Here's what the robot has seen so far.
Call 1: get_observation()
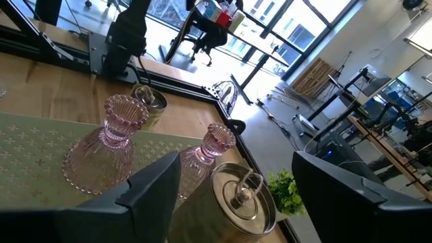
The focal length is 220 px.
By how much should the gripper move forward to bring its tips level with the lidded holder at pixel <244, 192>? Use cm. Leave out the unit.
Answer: 7.4
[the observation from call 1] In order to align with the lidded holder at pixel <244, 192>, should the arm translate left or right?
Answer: right
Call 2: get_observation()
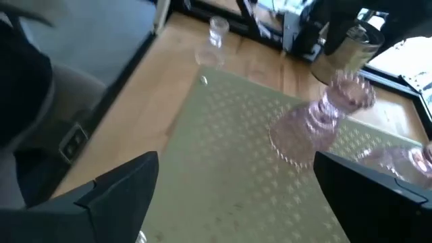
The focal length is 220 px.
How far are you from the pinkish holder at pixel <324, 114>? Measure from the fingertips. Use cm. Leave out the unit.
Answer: 12.6
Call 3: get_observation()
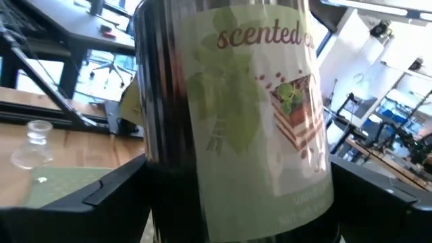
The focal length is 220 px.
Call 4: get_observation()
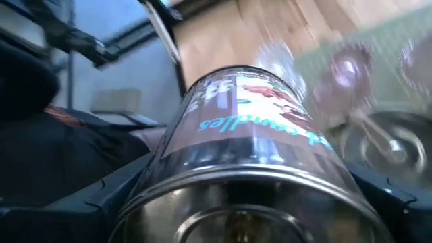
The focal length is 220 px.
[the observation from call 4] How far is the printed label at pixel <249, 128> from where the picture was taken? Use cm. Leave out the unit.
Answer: 7.1
